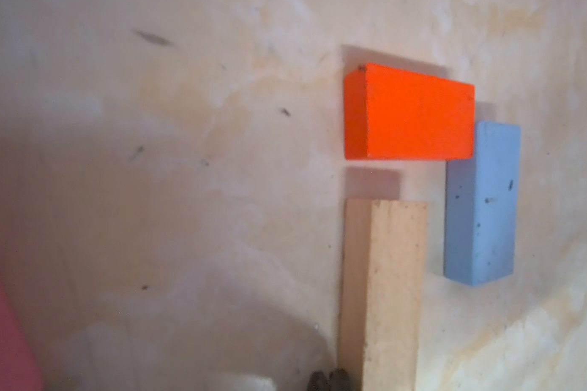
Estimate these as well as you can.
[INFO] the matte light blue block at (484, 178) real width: 0.030 metres
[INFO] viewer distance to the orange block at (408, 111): 0.088 metres
